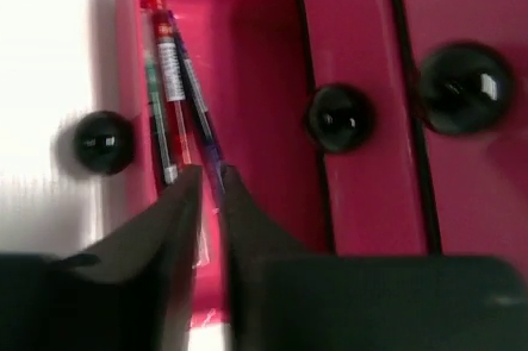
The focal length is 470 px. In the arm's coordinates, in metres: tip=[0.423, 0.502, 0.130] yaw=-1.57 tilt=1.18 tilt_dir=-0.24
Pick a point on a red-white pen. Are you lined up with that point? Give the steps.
Red-white pen: at (168, 58)
Spot straight below the gripper: (124, 194)
Gap right in the image ≈ 0.015 m
Gap up in the image ≈ 0.068 m
Image right, in the arm's axes = (cos(yaw), sin(yaw)) = (cos(-1.57), sin(-1.57)) = (0.001, -1.000)
Image up, in the arm's axes = (-sin(yaw), cos(yaw)) = (1.000, 0.001)
Move = gap right × image right + gap up × image up = 0.015 × (0.001, -1.000) + 0.068 × (1.000, 0.001) = (0.068, -0.015) m
New position = tip + move = (0.423, 0.502) + (0.068, -0.015) = (0.491, 0.487) m
Length of the move = √(0.068² + (-0.015)²) = 0.070 m
Lined up (within 0.02 m)? 0.070 ≥ 0.02, so no
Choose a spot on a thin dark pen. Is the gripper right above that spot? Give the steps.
Thin dark pen: at (198, 96)
Spot straight below the gripper: (124, 194)
Gap right in the image ≈ 0.037 m
Gap up in the image ≈ 0.054 m
Image right, in the arm's axes = (cos(yaw), sin(yaw)) = (cos(-1.57), sin(-1.57)) = (0.001, -1.000)
Image up, in the arm's axes = (-sin(yaw), cos(yaw)) = (1.000, 0.001)
Move = gap right × image right + gap up × image up = 0.037 × (0.001, -1.000) + 0.054 × (1.000, 0.001) = (0.054, -0.037) m
New position = tip + move = (0.423, 0.502) + (0.054, -0.037) = (0.477, 0.465) m
Length of the move = √(0.054² + (-0.037)²) = 0.065 m
Lined up (within 0.02 m)? 0.065 ≥ 0.02, so no
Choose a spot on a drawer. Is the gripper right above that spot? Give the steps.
Drawer: at (260, 70)
Spot straight below the gripper: (124, 194)
Gap right in the image ≈ 0.079 m
Gap up in the image ≈ 0.078 m
Image right, in the arm's axes = (cos(yaw), sin(yaw)) = (cos(-1.57), sin(-1.57)) = (0.001, -1.000)
Image up, in the arm's axes = (-sin(yaw), cos(yaw)) = (1.000, 0.001)
Move = gap right × image right + gap up × image up = 0.079 × (0.001, -1.000) + 0.078 × (1.000, 0.001) = (0.078, -0.079) m
New position = tip + move = (0.423, 0.502) + (0.078, -0.079) = (0.501, 0.423) m
Length of the move = √(0.078² + (-0.079)²) = 0.111 m
Lined up (within 0.02 m)? 0.111 ≥ 0.02, so no
